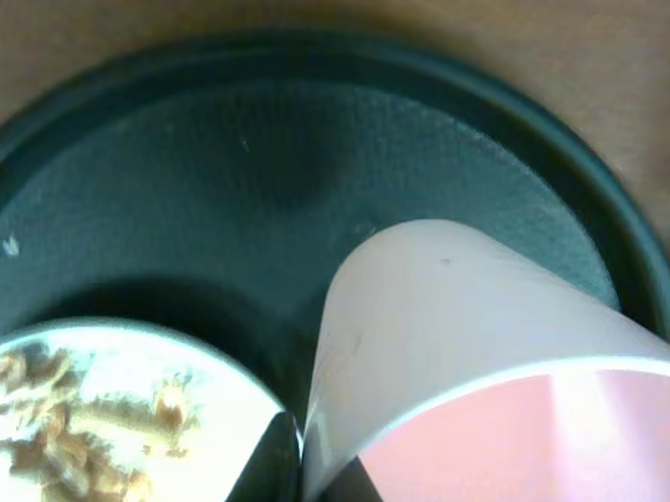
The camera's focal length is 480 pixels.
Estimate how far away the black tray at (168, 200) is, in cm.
20.7
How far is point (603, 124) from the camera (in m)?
0.199
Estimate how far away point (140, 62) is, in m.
0.178
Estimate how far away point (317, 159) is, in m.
0.196
